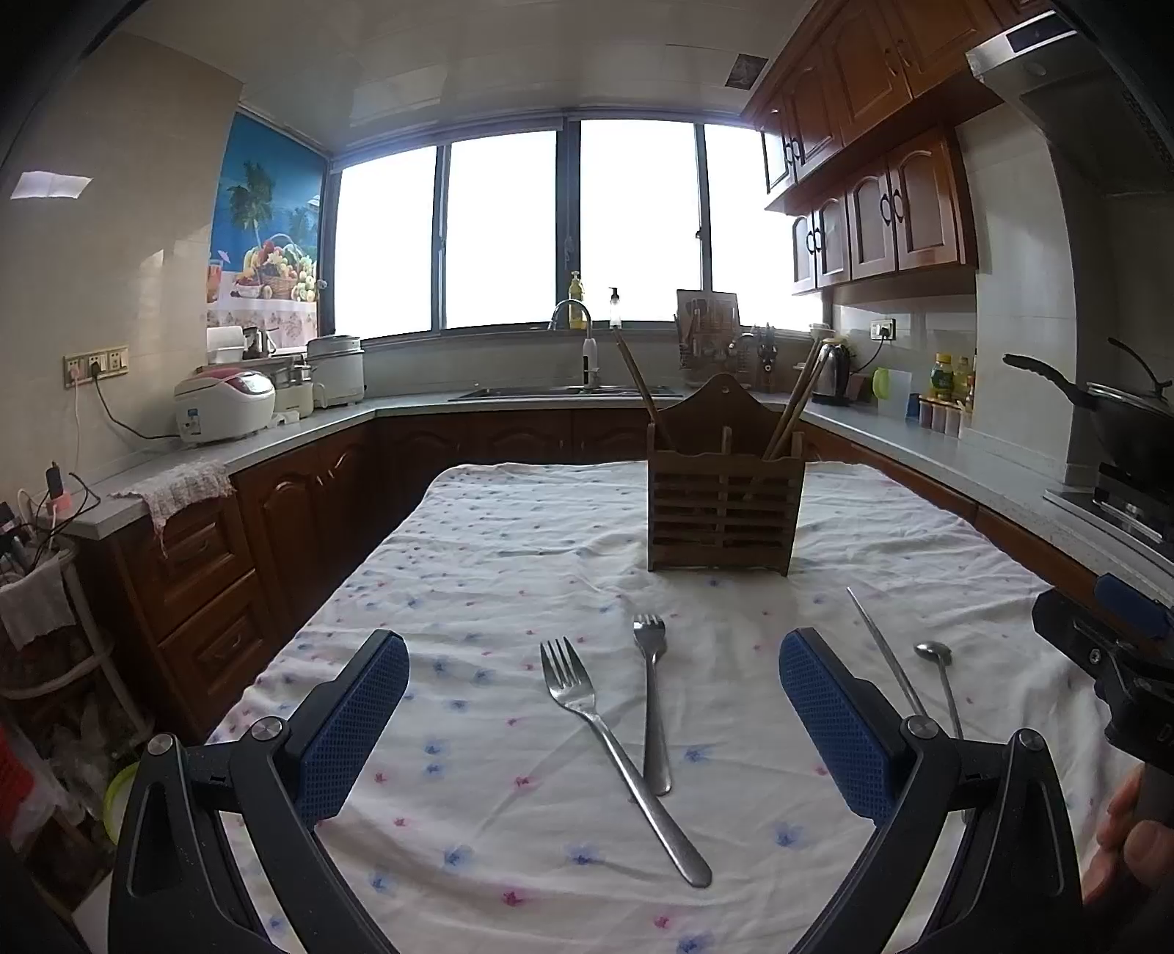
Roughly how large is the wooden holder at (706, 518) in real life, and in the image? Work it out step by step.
Real size ≈ 19.5 cm
Opposite edges: (721, 568), (728, 374)
Size in the image = sqrt((728 - 721)^2 + (568 - 374)^2) = 194 px
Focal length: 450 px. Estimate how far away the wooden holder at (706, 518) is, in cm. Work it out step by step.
Distance from the camera = focal length * real size / size in the image = 450 * 19.5 / 194 = 45.2 cm
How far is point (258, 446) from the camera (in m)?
0.904
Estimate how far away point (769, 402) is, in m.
1.459
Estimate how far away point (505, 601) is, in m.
0.378
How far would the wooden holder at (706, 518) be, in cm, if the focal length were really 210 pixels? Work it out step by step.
Distance from the camera = focal length * real size / size in the image = 210 * 19.5 / 194 = 21.1 cm
